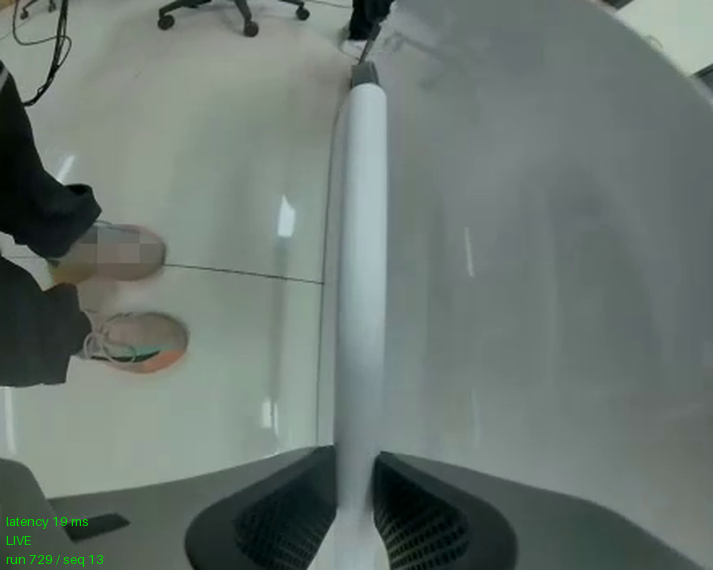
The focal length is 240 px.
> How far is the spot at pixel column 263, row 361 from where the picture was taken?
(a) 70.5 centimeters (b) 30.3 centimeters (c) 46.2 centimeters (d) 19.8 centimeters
(c)
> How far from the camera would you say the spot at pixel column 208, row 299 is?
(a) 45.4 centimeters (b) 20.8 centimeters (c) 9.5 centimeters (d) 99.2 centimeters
(a)
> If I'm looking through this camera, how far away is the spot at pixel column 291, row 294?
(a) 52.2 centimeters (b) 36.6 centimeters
(a)
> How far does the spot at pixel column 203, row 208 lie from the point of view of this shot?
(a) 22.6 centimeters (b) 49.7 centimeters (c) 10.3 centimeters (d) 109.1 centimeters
(b)
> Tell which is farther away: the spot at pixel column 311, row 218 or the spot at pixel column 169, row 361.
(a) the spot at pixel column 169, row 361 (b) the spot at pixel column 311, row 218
(b)
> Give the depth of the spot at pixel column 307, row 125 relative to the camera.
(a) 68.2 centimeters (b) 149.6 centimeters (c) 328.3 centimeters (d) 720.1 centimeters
(a)
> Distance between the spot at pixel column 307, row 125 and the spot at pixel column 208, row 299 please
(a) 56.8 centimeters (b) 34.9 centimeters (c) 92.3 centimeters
(a)
